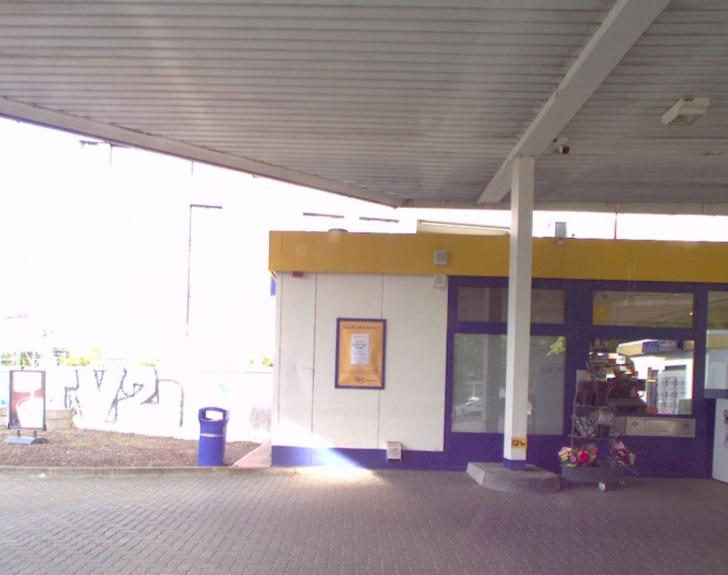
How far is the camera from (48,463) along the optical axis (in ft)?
31.0

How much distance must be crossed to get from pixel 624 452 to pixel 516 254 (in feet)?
9.69

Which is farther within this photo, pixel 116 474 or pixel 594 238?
pixel 594 238

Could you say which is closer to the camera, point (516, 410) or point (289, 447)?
point (516, 410)

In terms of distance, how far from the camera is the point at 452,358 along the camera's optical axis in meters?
9.40

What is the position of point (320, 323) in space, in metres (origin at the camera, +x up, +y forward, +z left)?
(-0.55, 9.41, 0.69)

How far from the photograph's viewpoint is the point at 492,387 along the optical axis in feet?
30.9

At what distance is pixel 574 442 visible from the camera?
8.45 meters

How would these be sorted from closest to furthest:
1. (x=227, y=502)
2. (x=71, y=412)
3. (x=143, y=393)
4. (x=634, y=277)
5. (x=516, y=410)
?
(x=227, y=502), (x=516, y=410), (x=634, y=277), (x=143, y=393), (x=71, y=412)

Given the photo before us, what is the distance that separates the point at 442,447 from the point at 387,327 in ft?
6.48

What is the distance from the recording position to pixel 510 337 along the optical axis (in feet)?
28.6

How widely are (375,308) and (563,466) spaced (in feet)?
11.4

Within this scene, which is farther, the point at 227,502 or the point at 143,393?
the point at 143,393

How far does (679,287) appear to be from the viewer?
9.66m

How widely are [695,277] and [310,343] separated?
5.75m

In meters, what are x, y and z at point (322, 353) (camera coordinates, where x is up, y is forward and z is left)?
(-0.99, 9.32, 0.65)

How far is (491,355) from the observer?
9.53 m

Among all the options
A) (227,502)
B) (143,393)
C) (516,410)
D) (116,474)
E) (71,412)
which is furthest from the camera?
(71,412)

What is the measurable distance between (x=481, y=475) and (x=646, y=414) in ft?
9.58

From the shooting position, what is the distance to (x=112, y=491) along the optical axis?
7.68 metres

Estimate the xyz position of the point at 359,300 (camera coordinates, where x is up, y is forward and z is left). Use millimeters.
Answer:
(-215, 9479, 97)

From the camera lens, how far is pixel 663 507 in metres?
7.06

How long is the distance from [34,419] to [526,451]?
32.4 ft
